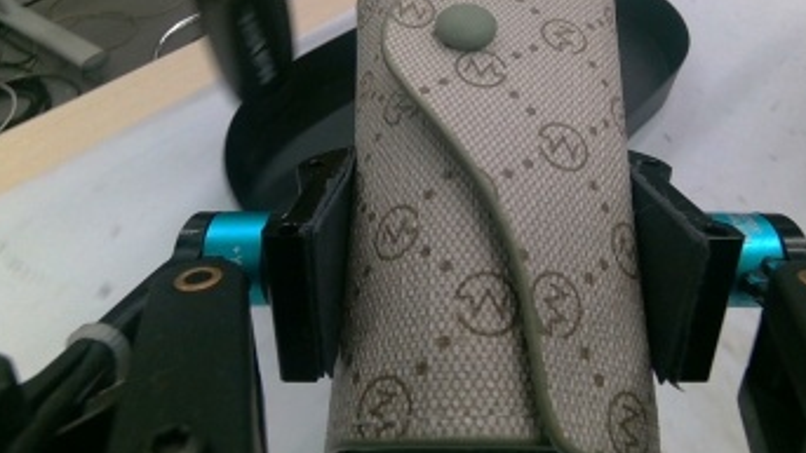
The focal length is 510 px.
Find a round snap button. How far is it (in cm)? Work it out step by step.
Pixel: (468, 26)
Opposite edges: (438, 18), (494, 37)
Span in the image = sqrt((494 - 438)**2 + (37 - 18)**2) = 59 px
Actual span ~ 1.1 cm
Distance from the camera = focal length * actual span / span in the image = 510 * 1.1 / 59 = 9.5 cm
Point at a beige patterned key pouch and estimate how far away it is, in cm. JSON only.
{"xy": [499, 219], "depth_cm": 7.9}
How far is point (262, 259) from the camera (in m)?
0.080
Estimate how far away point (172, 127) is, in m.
0.290
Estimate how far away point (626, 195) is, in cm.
9.0
